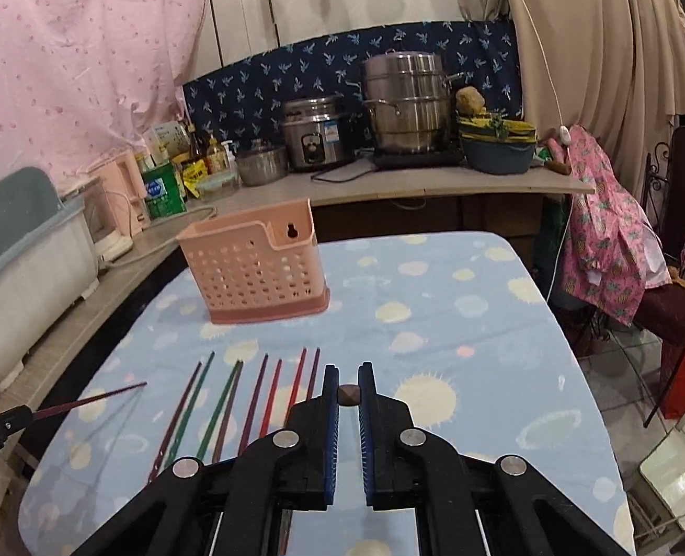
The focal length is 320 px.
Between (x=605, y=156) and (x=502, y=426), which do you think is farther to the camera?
(x=605, y=156)

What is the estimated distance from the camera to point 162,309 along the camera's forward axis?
538 millimetres

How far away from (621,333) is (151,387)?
5.812 ft

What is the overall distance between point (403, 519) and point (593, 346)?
135.0cm

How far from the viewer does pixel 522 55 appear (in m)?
0.839

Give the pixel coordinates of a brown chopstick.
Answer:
[348, 395]

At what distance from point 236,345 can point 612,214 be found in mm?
1040

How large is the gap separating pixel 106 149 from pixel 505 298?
1188mm

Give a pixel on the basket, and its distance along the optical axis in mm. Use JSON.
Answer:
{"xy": [256, 269], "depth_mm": 414}

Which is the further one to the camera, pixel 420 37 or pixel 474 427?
pixel 420 37

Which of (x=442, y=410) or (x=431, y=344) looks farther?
(x=431, y=344)

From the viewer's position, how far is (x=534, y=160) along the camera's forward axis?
0.896m

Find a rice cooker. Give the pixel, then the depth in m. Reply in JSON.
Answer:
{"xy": [316, 133], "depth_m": 1.000}

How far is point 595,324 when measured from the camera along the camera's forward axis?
39.88 inches

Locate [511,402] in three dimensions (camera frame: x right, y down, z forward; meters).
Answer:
(0.161, 0.117, 0.263)

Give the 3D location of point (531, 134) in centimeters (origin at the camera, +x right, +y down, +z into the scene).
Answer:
(52.0, -41.0, 72.7)

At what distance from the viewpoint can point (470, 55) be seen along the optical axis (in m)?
0.978

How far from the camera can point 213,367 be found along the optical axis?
38.3 cm

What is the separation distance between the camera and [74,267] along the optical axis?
0.460 m

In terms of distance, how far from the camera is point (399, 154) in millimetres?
936
